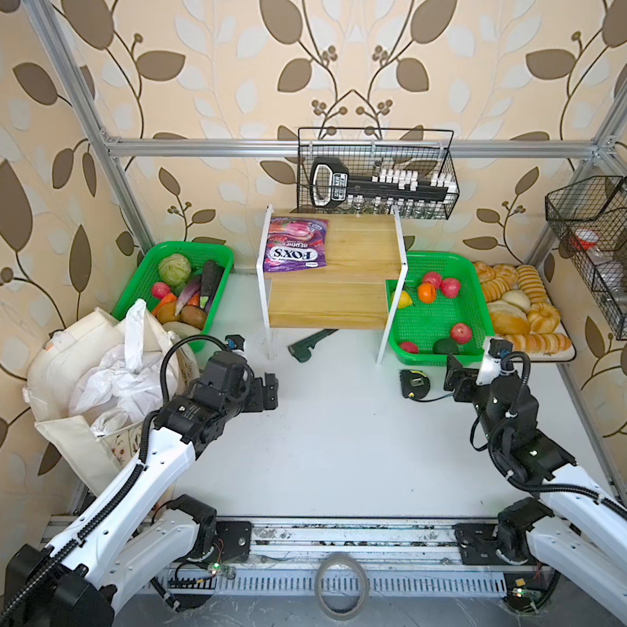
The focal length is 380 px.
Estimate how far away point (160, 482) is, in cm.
49.3
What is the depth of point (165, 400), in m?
0.62
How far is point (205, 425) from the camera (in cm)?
55.1
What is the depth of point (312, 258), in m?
0.76
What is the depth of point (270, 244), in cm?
78.2
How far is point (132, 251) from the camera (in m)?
1.12
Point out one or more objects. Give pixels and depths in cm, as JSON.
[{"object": "purple Fox's candy bag", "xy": [287, 247], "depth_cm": 78.0}, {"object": "green cabbage", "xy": [174, 269], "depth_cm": 112.5}, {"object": "white wooden two-tier shelf", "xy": [313, 271], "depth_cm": 76.4}]
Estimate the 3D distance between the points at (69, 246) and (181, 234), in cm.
35.6
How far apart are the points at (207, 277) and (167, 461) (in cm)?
68.8
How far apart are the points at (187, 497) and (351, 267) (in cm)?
53.1
